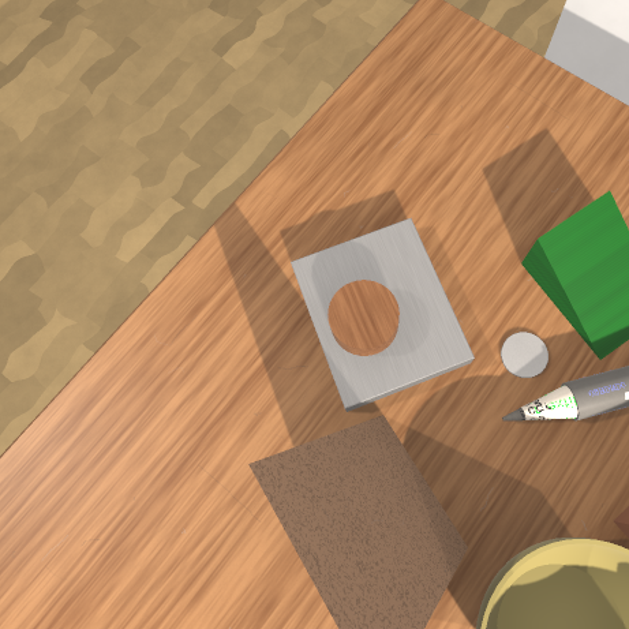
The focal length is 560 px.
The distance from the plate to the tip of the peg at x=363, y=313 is 1.6 cm.
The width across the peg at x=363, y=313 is 3.2 cm.
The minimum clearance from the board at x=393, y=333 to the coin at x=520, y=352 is 1.5 cm.
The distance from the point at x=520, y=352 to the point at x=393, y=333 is 6.7 cm.
